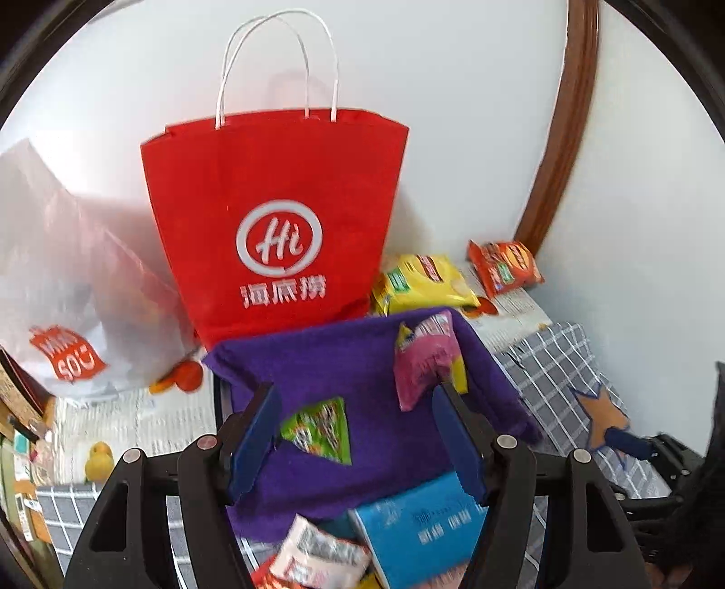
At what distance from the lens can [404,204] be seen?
435 mm

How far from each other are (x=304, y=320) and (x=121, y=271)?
22.5 cm

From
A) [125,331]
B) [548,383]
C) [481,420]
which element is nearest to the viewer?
[481,420]

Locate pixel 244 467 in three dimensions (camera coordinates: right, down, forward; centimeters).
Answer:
(-3.4, 4.6, 7.1)

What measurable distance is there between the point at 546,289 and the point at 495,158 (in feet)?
1.167

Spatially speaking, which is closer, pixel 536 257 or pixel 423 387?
pixel 423 387

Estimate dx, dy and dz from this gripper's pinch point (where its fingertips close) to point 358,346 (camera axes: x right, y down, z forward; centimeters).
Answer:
(0.2, 0.7, 22.9)

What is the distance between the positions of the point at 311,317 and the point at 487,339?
27.6 cm

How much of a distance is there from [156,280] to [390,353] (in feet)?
1.014

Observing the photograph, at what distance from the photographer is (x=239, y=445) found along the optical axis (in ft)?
0.236

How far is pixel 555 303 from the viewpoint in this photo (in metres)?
0.566

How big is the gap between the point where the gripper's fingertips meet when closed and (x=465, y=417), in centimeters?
5.7

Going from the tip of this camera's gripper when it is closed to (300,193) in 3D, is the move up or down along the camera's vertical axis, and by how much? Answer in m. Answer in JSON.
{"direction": "up", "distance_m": 0.141}

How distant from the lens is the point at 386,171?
0.760 ft

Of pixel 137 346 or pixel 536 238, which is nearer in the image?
pixel 137 346

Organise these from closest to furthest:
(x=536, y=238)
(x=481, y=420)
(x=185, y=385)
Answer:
(x=481, y=420) < (x=185, y=385) < (x=536, y=238)

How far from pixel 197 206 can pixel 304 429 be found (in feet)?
0.702

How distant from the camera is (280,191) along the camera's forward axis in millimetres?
217

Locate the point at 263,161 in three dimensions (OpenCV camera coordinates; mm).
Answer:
(-76, -123, 191)

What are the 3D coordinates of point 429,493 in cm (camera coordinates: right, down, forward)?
(6.1, 15.0, 19.4)

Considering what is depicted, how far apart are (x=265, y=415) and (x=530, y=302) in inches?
22.80

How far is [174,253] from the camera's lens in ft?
0.702

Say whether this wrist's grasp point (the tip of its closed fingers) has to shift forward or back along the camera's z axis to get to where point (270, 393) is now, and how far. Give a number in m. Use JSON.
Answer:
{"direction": "back", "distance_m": 0.027}

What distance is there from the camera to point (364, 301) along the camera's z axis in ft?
1.173

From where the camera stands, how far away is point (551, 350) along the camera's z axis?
0.406 m

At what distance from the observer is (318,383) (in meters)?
0.320
